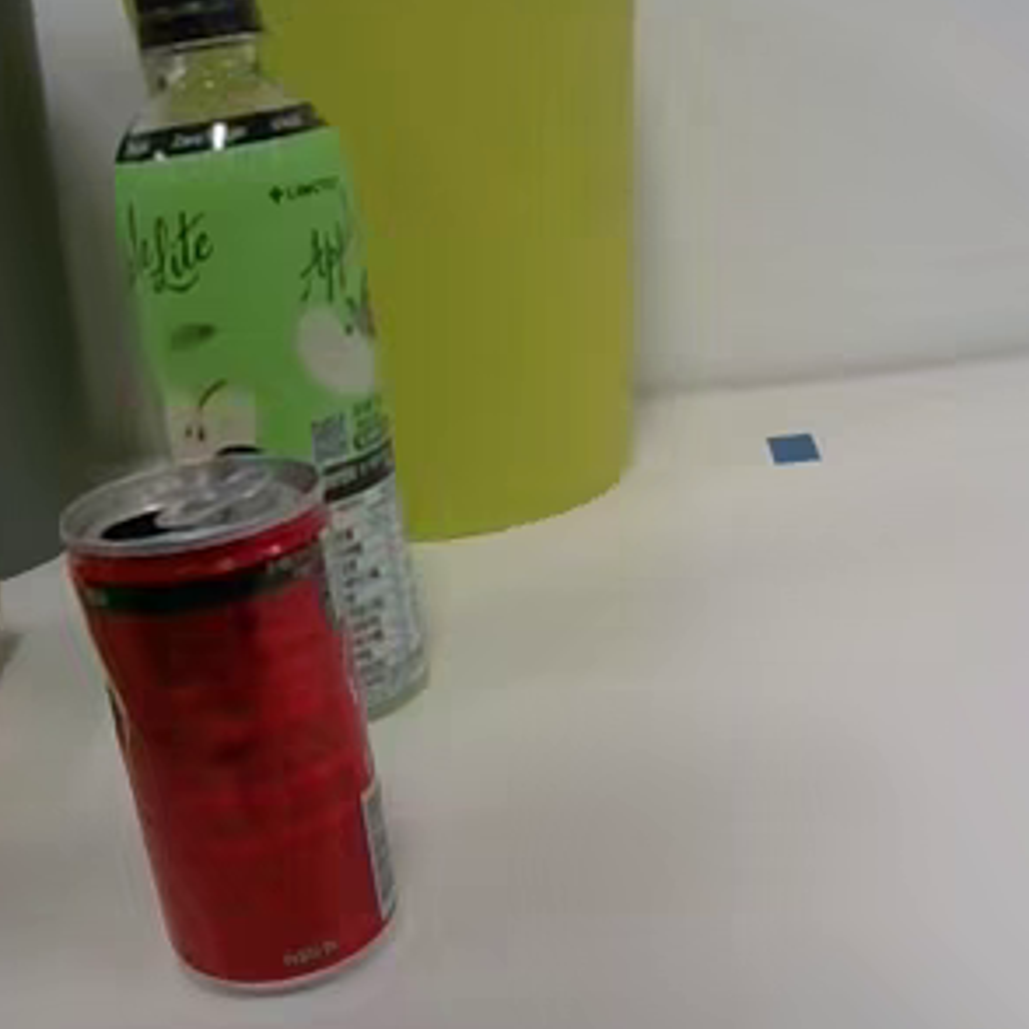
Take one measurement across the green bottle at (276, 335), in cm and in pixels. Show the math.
Real size: about 6.2 cm
Endpoints: (143, 363), (373, 315)
Size in the image = sqrt((373 - 143)^2 + (363 - 315)^2) = 235 px
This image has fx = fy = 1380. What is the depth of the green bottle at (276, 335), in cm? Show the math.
Distance from the camera = focal length * real size / size in the image = 1380 * 6.2 / 235 = 36.4 cm
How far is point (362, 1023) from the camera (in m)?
0.29
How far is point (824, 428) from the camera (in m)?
0.61
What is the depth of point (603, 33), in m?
0.48
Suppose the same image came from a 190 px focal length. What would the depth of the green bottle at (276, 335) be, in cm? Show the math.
Distance from the camera = focal length * real size / size in the image = 190 * 6.2 / 235 = 5.0 cm
